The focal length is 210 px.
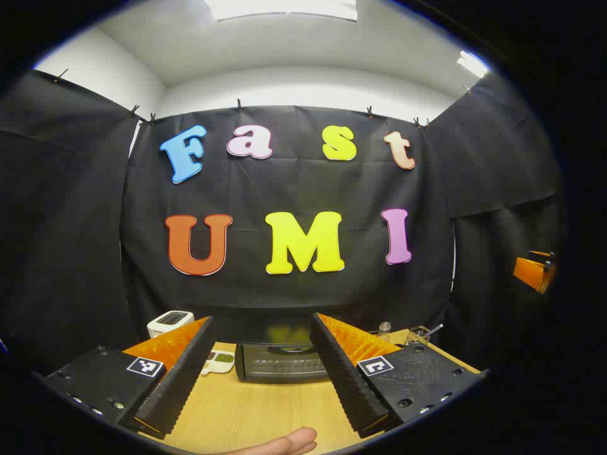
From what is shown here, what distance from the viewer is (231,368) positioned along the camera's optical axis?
1.563 feet

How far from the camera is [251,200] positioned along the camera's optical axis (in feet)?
2.82

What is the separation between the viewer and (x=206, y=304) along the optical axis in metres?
0.71

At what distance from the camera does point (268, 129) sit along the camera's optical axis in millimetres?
921

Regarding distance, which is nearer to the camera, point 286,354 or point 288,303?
point 286,354

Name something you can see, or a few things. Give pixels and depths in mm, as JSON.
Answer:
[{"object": "boxy black electric oven", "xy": [280, 361], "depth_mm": 425}]

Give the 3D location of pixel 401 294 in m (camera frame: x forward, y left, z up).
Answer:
(0.855, -0.495, -0.356)

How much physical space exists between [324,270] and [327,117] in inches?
36.54

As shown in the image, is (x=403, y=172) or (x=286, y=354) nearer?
(x=286, y=354)

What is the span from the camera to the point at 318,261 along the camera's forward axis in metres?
0.83

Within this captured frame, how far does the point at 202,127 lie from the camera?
2.784ft

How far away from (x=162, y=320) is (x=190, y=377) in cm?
65.9

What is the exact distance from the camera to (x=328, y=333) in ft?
0.36

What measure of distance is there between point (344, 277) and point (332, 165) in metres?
0.60

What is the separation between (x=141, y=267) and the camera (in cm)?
64.3

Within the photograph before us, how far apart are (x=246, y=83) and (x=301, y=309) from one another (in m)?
1.75

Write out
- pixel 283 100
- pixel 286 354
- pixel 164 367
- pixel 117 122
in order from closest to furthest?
pixel 164 367
pixel 286 354
pixel 117 122
pixel 283 100

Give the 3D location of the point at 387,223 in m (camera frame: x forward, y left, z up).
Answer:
(0.894, -0.400, 0.023)
